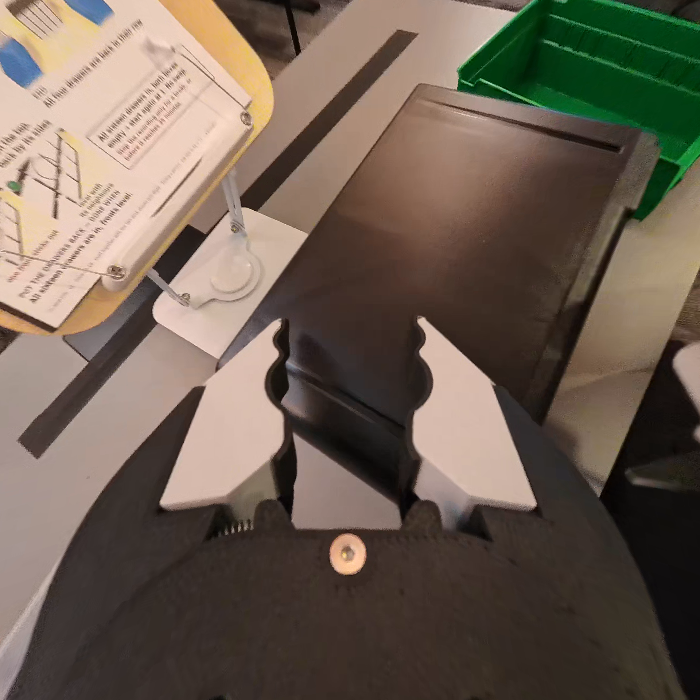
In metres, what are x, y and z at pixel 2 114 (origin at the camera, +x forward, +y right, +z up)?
(0.213, -0.252, 0.171)

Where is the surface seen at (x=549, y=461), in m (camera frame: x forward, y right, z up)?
(0.068, 0.046, -0.026)

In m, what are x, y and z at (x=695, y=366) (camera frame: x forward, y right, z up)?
(0.141, 0.166, -0.008)

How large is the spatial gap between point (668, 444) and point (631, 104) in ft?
1.578

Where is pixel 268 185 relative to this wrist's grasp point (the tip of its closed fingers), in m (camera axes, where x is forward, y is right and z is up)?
(0.342, -0.136, 0.262)

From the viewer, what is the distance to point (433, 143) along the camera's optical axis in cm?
19.2

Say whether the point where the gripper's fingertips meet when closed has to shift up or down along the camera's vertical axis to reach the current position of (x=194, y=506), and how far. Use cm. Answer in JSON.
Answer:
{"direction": "down", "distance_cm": 4.7}

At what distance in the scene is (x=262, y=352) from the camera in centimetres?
10.6

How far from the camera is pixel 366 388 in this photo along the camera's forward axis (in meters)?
0.146

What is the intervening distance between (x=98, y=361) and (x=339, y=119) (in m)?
0.558

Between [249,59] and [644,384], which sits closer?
[249,59]

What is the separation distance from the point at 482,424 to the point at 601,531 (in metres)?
0.029

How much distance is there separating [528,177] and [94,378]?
0.543 meters

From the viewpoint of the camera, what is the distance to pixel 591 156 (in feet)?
0.573

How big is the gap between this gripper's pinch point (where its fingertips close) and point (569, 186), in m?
0.150

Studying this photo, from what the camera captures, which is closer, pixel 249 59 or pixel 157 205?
pixel 157 205

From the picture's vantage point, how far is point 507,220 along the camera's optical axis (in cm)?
16.7

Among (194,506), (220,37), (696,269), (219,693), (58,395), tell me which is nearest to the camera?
(219,693)

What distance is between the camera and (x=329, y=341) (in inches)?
6.19

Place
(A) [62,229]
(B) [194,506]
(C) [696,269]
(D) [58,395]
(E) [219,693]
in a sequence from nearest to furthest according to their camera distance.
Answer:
(E) [219,693] < (B) [194,506] < (A) [62,229] < (C) [696,269] < (D) [58,395]

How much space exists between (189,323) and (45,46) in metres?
0.276

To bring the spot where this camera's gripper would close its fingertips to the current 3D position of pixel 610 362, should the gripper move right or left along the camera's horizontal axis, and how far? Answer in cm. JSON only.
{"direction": "right", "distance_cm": 30.3}

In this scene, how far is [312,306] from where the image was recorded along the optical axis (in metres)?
0.166

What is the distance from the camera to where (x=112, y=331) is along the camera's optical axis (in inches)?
17.14

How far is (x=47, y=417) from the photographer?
0.403m

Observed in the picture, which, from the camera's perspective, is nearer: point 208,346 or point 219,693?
point 219,693

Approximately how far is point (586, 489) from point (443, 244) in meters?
0.138
